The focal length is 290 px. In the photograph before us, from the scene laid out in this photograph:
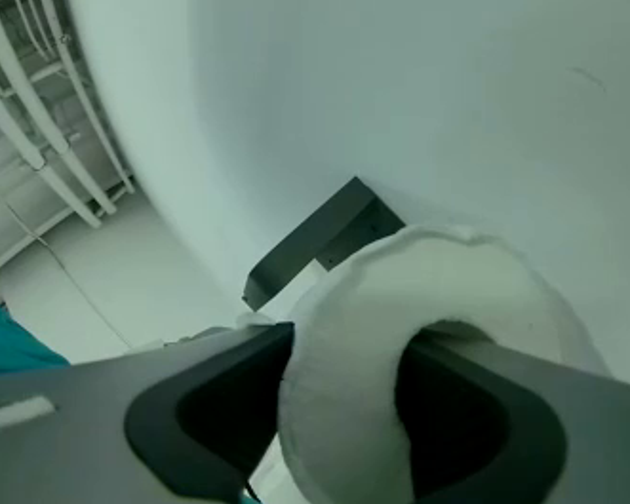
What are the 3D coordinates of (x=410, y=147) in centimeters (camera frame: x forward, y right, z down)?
(14.0, 5.0, -5.5)

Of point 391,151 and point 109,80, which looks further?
point 109,80

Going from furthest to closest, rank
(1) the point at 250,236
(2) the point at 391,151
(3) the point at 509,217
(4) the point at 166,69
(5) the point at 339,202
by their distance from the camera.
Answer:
(1) the point at 250,236
(4) the point at 166,69
(5) the point at 339,202
(2) the point at 391,151
(3) the point at 509,217

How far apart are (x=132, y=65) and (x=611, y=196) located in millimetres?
665

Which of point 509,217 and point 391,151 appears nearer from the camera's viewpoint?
point 509,217

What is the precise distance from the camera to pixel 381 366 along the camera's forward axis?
95 mm

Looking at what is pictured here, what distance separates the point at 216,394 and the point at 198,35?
27.9 cm

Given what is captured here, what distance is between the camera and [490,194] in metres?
0.125

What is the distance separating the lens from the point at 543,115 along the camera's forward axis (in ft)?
0.267

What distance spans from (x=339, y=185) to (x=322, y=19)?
0.380 feet

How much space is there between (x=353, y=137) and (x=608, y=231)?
14.7cm

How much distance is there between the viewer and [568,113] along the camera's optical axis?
0.242ft

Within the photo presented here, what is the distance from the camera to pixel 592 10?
4.4 cm

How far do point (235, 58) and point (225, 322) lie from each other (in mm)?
2244

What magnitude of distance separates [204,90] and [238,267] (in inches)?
23.56

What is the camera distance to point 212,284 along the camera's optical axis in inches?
90.07

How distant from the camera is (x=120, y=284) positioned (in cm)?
217.1

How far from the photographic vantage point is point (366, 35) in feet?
0.361

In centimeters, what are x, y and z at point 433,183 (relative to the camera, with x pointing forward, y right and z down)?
(14.7, 6.5, -3.6)

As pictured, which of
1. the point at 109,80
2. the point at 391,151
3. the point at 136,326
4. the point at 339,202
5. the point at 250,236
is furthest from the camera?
the point at 136,326

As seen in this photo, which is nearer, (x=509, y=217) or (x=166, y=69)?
(x=509, y=217)

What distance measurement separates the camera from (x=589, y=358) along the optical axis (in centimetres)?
12.8

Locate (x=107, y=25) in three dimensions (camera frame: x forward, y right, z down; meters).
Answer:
(0.418, -0.448, -0.426)
